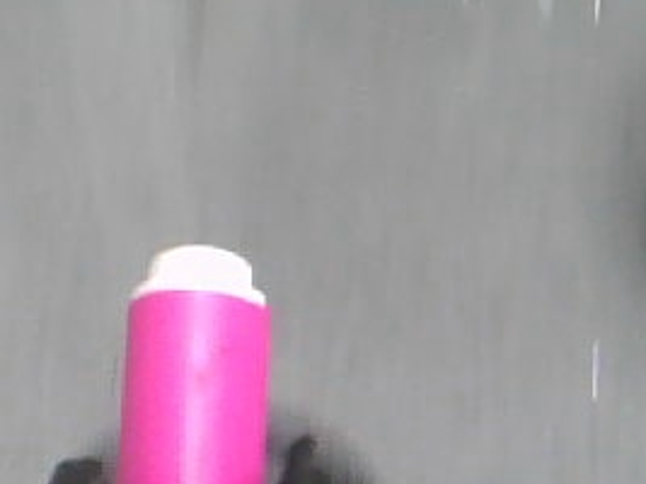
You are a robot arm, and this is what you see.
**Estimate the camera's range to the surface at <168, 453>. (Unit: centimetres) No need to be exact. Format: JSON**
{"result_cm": 11}

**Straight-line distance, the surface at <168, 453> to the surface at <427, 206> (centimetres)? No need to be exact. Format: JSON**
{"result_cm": 42}

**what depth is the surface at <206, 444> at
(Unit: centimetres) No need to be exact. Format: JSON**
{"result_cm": 11}

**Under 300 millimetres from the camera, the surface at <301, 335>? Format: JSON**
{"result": false}

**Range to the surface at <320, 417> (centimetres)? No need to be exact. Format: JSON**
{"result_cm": 43}

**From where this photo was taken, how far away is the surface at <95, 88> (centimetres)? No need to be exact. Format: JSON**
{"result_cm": 61}

